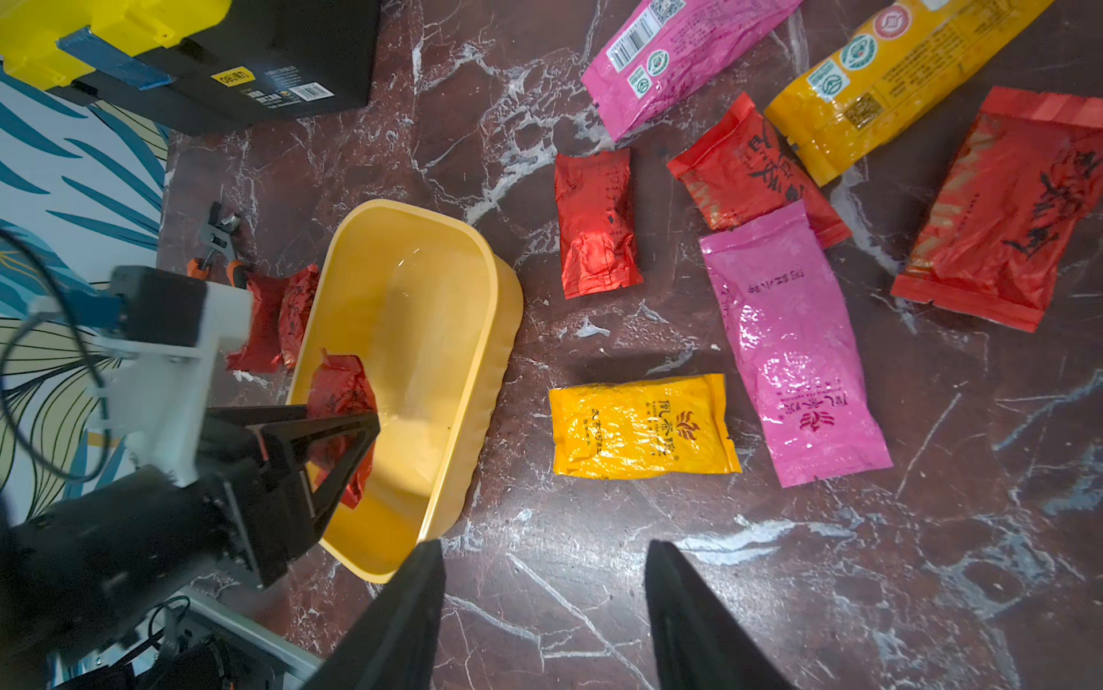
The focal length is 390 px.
**Question:** A hand reaching in from which edge of the photo is less likely to knock the pink tea bag at (787,322), left or right?
**Answer:** left

**Question:** After turning this image 90 degrees to the left, is the pink tea bag at (787,322) in the top or bottom half?
**Answer:** top

